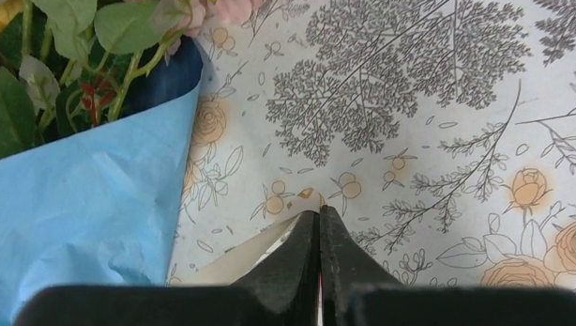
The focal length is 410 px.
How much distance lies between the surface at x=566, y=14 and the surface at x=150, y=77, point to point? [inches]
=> 8.9 inches
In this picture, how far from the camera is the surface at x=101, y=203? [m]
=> 0.233 meters
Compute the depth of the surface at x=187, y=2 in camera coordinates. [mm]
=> 200 millimeters
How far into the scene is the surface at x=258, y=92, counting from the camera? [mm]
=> 242 millimeters
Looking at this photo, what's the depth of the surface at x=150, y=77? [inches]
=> 9.7 inches
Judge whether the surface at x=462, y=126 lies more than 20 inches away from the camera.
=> nope
